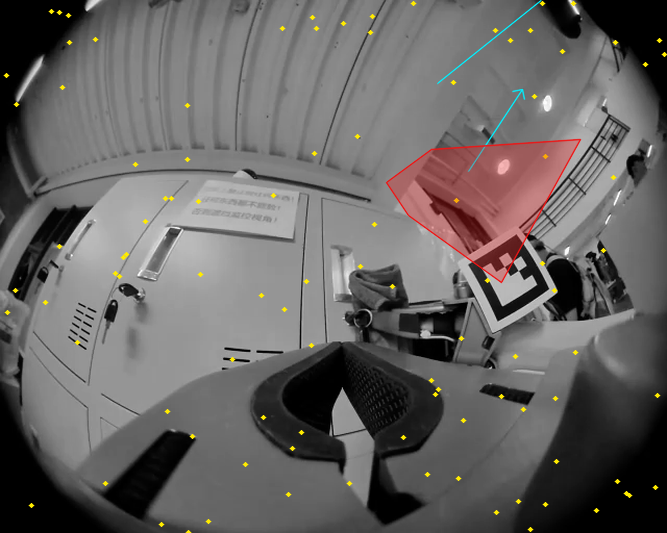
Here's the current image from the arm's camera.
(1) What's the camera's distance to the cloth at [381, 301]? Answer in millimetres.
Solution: approximately 158 mm
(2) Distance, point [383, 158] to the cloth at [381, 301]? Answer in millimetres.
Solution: approximately 1421 mm
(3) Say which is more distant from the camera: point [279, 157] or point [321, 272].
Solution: point [279, 157]
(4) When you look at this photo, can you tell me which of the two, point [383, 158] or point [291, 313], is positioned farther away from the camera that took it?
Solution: point [383, 158]
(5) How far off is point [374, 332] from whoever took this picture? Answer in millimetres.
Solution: approximately 185 mm
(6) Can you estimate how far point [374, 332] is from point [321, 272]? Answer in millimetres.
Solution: approximately 114 mm
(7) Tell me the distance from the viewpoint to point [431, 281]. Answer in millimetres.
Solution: approximately 312 mm
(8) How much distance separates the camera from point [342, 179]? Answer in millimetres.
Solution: approximately 1205 mm
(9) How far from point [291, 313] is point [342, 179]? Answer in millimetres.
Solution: approximately 1276 mm
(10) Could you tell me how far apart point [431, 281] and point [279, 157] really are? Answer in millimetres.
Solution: approximately 1405 mm
